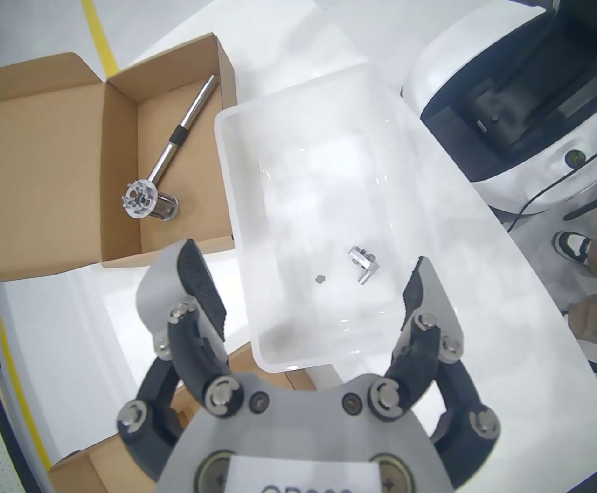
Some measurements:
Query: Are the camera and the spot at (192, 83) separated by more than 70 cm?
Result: nope
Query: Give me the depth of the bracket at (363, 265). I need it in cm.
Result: 29.2 cm
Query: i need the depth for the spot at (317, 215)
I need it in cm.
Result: 32.1 cm
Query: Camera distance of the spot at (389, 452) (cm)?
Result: 4.9 cm
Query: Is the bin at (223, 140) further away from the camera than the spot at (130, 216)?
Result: nope
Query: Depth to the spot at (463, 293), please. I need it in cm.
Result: 27.6 cm
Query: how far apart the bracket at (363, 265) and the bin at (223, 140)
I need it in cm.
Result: 24.6 cm
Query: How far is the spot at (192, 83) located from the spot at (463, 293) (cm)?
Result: 53.7 cm
